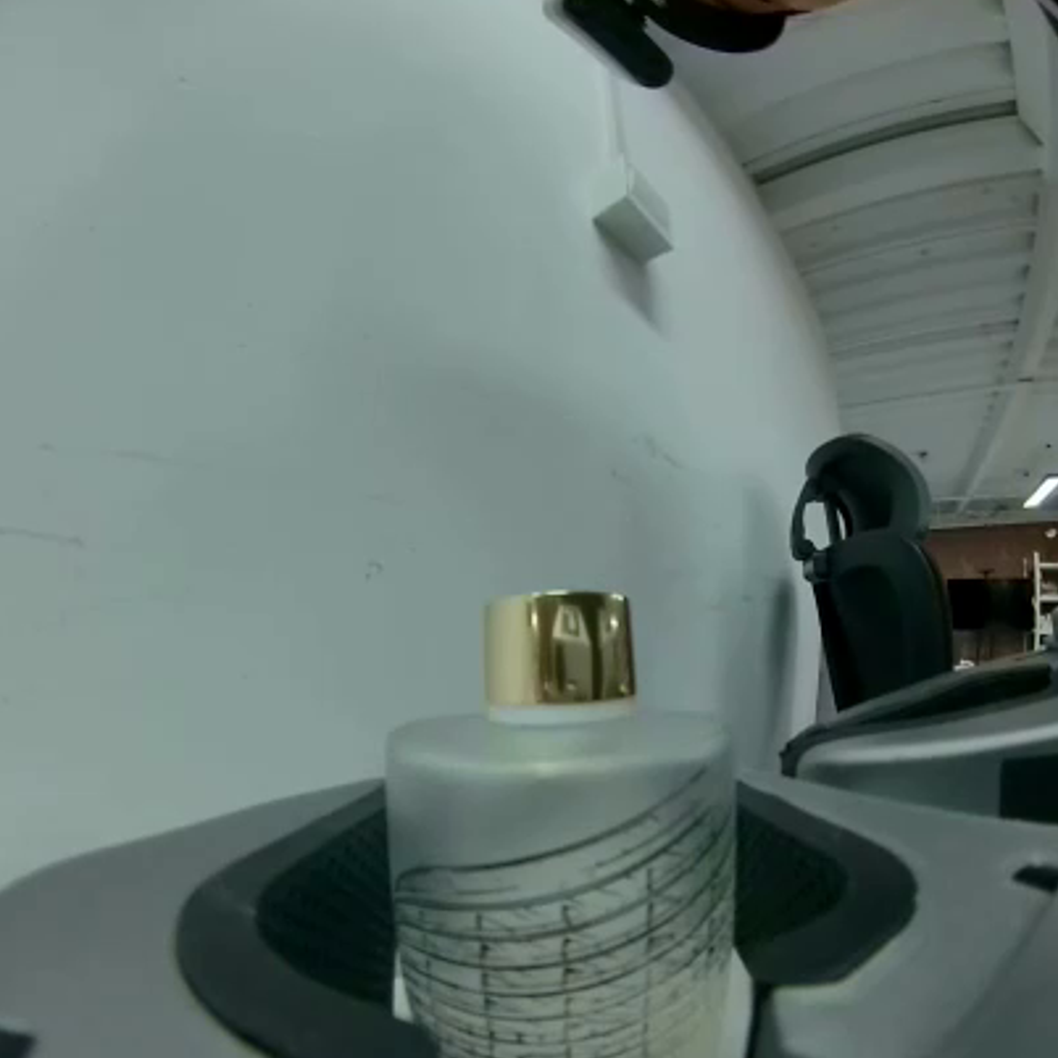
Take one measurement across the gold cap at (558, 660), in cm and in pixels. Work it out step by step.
Real size ≈ 1.9 cm
Endpoints: (554, 593), (561, 703)
Size in the image = √((561 − 554)² + (703 − 593)²) = 110 px
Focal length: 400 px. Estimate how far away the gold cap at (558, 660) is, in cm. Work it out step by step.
Distance = focal length × real size ÷ size in the image = 400 × 1.9 ÷ 110 = 6.9 cm
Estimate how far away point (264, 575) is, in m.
0.142
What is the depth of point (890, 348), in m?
1.856
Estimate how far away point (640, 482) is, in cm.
33.8
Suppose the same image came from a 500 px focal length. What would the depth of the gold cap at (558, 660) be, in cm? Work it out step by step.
Distance = focal length × real size ÷ size in the image = 500 × 1.9 ÷ 110 = 8.6 cm
